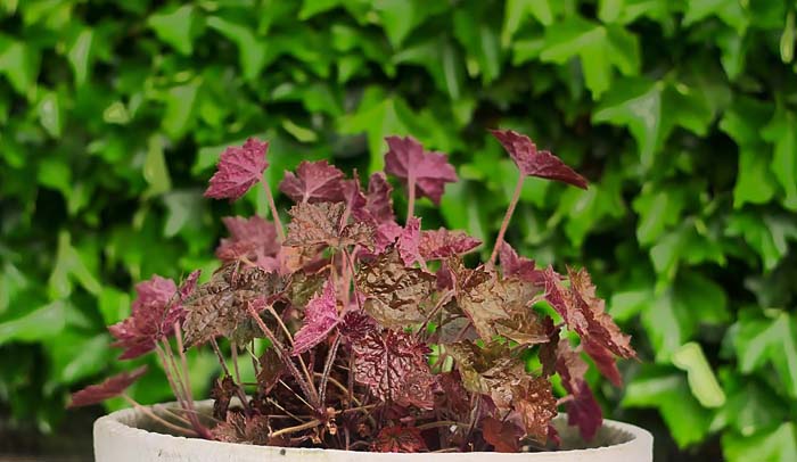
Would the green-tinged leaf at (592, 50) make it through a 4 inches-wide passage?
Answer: Yes.
